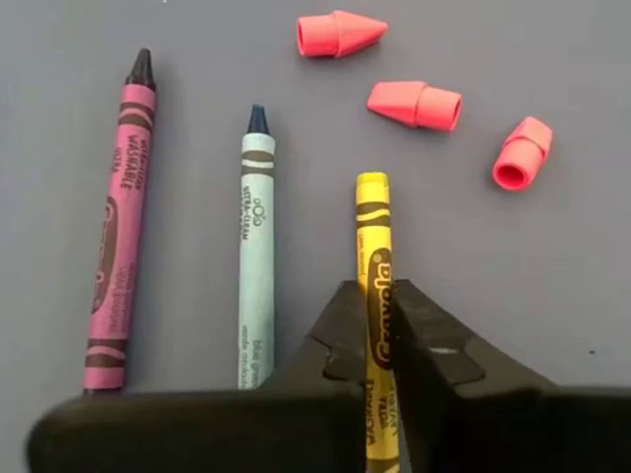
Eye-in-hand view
Q: Tell me if pixel x=154, y=264 is nearer to the camera than 20 centimetres. Yes or no?
A: Yes.
Q: What's the distance to pixel x=459, y=114 from the camera position? Answer in a sentence.
A: The range from the camera to pixel x=459, y=114 is 11.5 centimetres.
Q: Say how far pixel x=30, y=305 is from pixel x=12, y=233. Answer in a sentence.
A: The Euclidean distance from pixel x=30, y=305 to pixel x=12, y=233 measures 1.8 centimetres.
Q: Find the depth of pixel x=356, y=202. Answer in a sentence.
A: The range from the camera to pixel x=356, y=202 is 10.9 centimetres.
